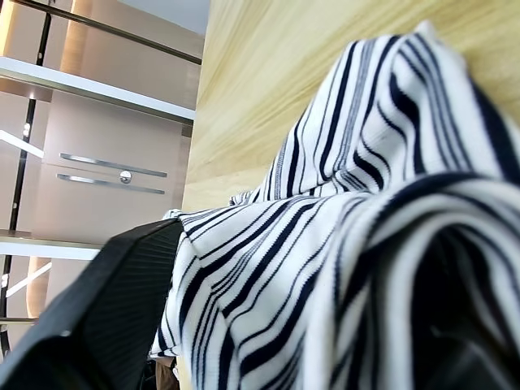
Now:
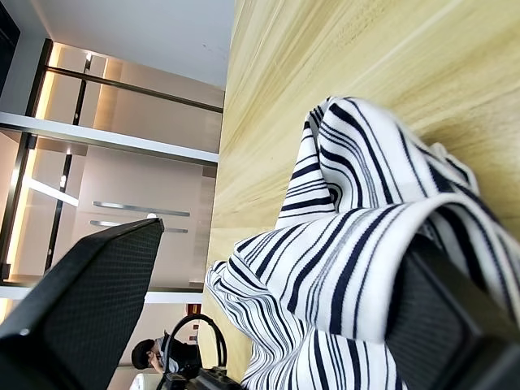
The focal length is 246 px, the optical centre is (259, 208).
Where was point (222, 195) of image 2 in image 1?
[197, 147]
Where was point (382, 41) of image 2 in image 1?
out of view
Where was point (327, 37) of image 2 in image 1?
out of view
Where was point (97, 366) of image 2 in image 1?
on the gripper
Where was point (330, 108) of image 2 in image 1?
moved
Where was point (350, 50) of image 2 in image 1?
out of view
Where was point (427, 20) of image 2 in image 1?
out of view
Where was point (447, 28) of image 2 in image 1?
out of view
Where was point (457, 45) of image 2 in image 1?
out of view
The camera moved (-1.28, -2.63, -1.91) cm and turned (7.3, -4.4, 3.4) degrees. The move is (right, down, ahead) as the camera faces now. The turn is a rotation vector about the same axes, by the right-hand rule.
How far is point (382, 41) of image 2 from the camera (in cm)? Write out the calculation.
Match in image 1: out of view, so can't triangulate
Depth ≈ 13.7 cm
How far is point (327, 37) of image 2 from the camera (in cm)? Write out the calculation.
Match in image 1: out of view, so can't triangulate
Depth ≈ 20.2 cm
